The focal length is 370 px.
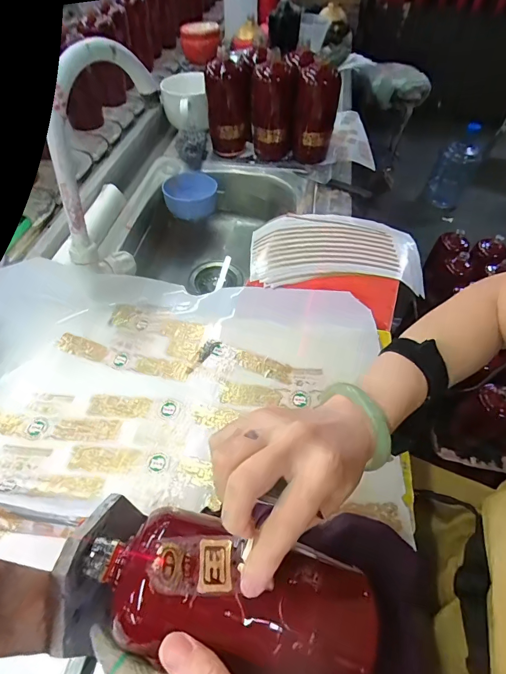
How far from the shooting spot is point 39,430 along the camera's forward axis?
0.415 metres

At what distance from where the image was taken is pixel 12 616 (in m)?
0.194

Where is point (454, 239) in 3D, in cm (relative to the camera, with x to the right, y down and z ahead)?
(55.4, -26.7, 101.2)

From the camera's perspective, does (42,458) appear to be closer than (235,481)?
No

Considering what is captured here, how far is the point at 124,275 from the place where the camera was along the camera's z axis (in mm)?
507

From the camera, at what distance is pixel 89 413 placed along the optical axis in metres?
0.427

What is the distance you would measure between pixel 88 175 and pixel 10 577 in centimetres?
71.1

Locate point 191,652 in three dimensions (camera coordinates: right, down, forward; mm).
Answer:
(-34, 173, 202)

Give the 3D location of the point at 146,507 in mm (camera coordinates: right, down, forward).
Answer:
(-105, 169, 364)

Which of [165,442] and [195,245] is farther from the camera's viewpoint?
[195,245]

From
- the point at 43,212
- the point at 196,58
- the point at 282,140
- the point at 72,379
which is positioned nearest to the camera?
the point at 72,379

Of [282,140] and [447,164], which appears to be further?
[447,164]

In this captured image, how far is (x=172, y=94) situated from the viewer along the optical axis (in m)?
0.847

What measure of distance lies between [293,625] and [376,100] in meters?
2.413

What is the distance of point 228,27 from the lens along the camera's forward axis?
1.346m

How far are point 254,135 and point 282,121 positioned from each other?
7.2 cm

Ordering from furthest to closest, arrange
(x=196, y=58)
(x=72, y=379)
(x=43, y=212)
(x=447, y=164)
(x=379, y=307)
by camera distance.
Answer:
1. (x=447, y=164)
2. (x=196, y=58)
3. (x=43, y=212)
4. (x=379, y=307)
5. (x=72, y=379)

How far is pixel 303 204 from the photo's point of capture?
0.715 metres

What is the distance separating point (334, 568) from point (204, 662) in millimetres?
110

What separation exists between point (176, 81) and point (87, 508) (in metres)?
0.879

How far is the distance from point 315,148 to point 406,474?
655mm

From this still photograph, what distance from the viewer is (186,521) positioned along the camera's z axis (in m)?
0.259

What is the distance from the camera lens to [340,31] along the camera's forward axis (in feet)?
4.272
